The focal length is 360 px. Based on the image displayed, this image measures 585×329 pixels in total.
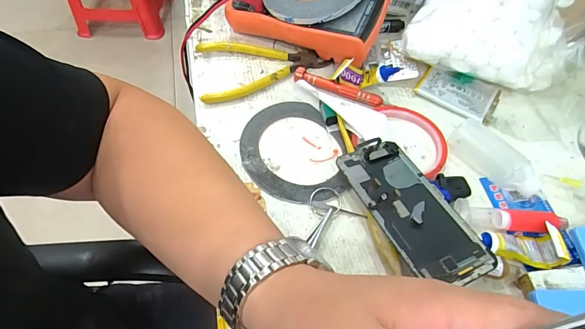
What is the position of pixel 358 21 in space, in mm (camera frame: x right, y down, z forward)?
(69, -151, 383)

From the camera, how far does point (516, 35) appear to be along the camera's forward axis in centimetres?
37.0

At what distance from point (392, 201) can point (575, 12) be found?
0.335 meters

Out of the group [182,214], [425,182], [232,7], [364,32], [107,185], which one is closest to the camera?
[182,214]

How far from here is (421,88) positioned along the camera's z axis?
401 millimetres

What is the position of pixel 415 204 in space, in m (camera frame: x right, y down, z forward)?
(0.102, 0.034, 0.305)

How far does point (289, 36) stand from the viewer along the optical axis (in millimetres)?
410

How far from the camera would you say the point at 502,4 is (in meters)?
0.384

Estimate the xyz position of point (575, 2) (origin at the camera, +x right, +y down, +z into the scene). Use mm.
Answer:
(318, -182, 409)

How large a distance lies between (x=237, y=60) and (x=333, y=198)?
0.703 ft

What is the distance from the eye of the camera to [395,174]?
325mm

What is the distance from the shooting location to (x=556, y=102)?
0.406 metres

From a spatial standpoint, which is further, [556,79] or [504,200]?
[556,79]

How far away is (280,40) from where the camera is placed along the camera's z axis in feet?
1.430

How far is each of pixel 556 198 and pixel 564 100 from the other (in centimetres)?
13.9

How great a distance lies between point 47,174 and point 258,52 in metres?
0.252

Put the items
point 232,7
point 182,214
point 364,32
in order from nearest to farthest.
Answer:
point 182,214
point 364,32
point 232,7

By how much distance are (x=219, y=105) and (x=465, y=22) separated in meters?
0.277

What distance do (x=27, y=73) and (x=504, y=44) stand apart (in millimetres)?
425

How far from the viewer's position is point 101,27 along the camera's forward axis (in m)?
1.657

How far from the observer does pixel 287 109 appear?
38.4 cm

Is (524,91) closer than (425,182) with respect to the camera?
No

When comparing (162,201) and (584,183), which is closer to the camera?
(162,201)
